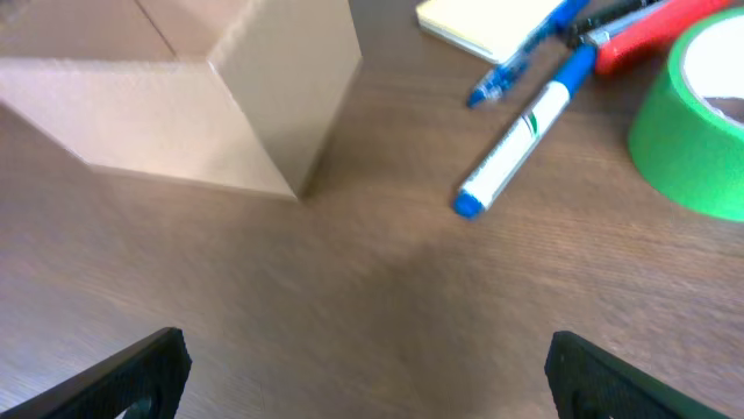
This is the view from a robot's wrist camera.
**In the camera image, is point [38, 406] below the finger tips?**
yes

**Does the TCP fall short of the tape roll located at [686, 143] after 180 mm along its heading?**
no

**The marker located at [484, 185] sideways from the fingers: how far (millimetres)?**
right by 60 mm

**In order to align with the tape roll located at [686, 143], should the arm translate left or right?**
right

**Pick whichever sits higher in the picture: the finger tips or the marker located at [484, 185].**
the marker located at [484, 185]

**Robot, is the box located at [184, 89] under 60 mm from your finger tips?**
no

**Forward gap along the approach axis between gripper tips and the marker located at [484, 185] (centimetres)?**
11.5 cm

